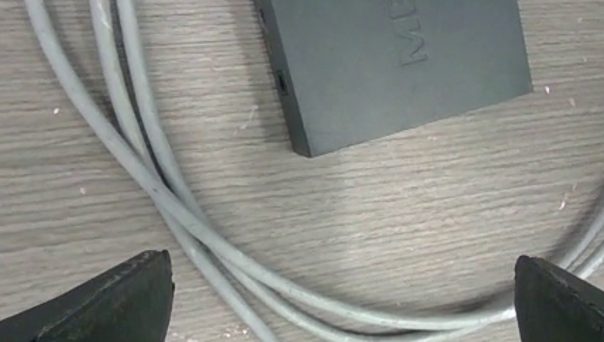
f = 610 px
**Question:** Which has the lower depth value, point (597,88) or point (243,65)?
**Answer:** Point (243,65).

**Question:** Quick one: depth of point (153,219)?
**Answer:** I'd say 9.4 inches.

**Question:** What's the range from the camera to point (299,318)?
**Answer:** Approximately 10.0 inches.

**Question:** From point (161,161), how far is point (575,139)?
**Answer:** About 7.5 inches.

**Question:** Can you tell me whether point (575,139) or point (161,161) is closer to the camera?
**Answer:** Point (161,161) is the nearer one.

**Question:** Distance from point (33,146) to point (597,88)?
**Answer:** I'd say 9.7 inches.

